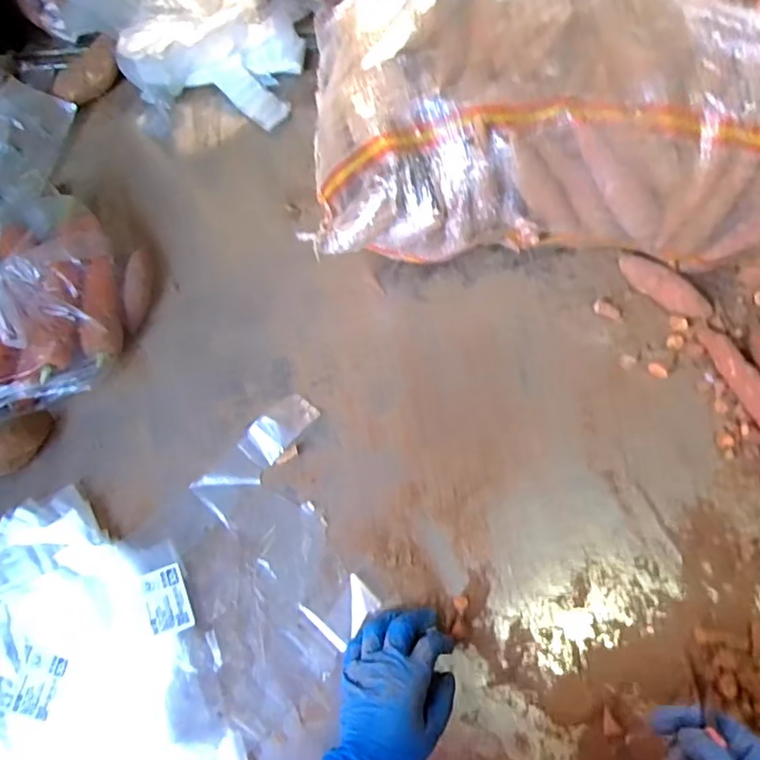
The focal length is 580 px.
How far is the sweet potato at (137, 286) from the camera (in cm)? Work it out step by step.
Endpoints: (143, 247), (134, 335)
Real size ≈ 9.9 cm
Size in pixels = √((143 - 134)² + (335 - 247)²) = 88 px
Depth = focal length · real size / size in pixels = 580 · 9.9 / 88 = 65.2 cm
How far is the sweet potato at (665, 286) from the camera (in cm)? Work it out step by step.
Endpoints: (619, 255), (710, 317)
Real size ≈ 11.9 cm
Size in pixels = √((710 - 619)² + (317 - 255)²) = 110 px
Depth = focal length · real size / size in pixels = 580 · 11.9 / 110 = 62.7 cm
